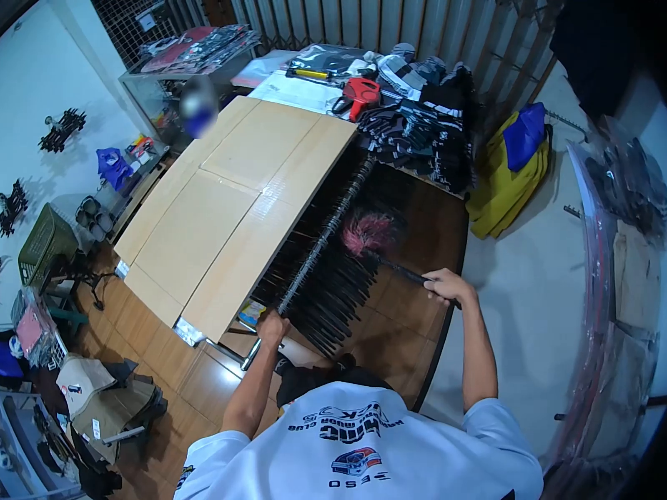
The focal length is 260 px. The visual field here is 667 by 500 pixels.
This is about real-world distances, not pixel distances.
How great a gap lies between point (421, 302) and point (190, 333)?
4.520ft

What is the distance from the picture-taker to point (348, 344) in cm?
145.7

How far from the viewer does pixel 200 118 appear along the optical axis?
1.16 m

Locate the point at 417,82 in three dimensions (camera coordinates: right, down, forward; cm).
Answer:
(32.3, -59.8, 74.6)

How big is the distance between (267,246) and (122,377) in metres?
1.75

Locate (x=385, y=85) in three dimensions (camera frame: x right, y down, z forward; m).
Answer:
(0.209, -0.597, 0.783)

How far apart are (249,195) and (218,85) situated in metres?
0.79

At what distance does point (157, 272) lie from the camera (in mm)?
571

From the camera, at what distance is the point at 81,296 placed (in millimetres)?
1409

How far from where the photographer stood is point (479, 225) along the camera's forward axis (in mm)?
1239

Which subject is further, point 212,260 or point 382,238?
point 382,238

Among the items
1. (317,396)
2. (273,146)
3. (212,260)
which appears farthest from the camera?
(273,146)

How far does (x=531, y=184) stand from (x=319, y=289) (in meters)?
1.02

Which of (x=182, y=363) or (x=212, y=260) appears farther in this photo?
(x=182, y=363)

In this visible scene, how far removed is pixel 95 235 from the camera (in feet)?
4.30

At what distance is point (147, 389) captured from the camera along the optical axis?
47.23 inches

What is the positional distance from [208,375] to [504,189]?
196.2cm

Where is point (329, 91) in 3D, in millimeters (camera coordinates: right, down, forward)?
(4, -592, 828)

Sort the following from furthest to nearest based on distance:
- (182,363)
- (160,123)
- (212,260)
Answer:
(160,123), (182,363), (212,260)

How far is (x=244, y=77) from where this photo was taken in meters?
1.02

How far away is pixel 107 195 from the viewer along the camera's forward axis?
1454 mm

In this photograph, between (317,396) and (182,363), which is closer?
(317,396)

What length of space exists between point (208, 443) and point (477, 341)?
1.690 feet
